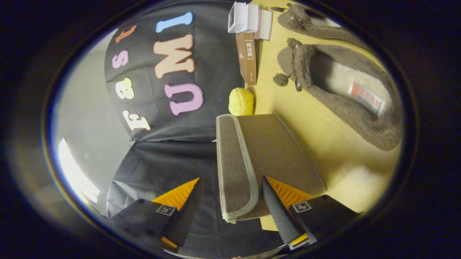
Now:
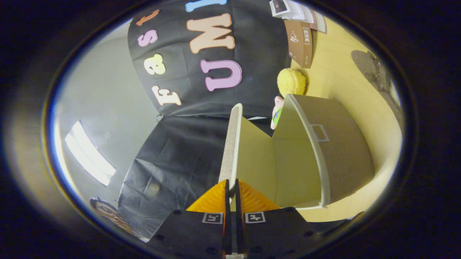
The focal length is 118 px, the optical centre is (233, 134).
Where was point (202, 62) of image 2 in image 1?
[166, 86]
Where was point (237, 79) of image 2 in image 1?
[199, 102]
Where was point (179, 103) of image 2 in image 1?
[148, 128]
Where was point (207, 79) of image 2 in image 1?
[172, 103]
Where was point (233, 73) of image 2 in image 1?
[195, 96]
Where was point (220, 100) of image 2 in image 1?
[185, 124]
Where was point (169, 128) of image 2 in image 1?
[141, 153]
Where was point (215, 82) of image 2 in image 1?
[179, 106]
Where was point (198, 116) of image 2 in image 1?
[167, 141]
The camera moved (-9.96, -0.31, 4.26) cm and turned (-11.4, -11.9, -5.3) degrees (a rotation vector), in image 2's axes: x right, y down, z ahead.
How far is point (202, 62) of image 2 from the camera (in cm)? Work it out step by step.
Same point in image 1: (166, 86)
Lens distortion: too large to triangulate
Depth ~ 72.4 cm
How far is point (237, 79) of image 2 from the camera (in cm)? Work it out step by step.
Same point in image 1: (199, 102)
Lens distortion: too large to triangulate
Depth ~ 84.4 cm
